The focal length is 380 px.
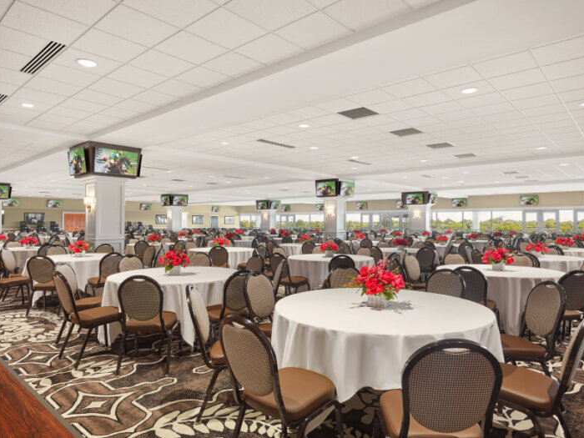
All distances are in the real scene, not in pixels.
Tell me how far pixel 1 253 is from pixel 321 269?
548cm

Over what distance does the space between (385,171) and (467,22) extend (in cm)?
899

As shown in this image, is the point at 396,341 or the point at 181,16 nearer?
the point at 396,341

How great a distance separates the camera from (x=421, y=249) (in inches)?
286

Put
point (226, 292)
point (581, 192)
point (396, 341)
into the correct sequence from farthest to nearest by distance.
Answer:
1. point (581, 192)
2. point (226, 292)
3. point (396, 341)

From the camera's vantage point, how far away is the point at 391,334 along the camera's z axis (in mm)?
2026

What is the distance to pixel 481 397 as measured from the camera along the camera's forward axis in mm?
1522

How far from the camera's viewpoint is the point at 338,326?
7.13ft

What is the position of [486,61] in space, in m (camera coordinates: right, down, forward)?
(2.04, -1.65, 3.93)

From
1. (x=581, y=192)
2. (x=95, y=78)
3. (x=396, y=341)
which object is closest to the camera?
(x=396, y=341)

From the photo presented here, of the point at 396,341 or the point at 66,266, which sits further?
the point at 66,266

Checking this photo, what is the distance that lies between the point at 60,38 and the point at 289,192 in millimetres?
16528

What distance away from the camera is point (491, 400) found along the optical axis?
5.01 ft

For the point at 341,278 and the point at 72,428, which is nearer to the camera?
the point at 72,428

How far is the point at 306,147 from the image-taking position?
845 centimetres

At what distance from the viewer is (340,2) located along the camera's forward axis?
9.65 feet

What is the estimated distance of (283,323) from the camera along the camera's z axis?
246cm

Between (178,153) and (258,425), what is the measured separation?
7.54m

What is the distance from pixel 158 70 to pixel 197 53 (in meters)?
0.69

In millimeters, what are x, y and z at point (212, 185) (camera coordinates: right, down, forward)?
(-3543, -1489, 16973)

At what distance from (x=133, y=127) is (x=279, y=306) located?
5.06 meters

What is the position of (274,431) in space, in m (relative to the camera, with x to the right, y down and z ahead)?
(-0.11, 1.33, 2.38)

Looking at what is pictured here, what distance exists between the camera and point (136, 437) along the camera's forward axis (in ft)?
7.62
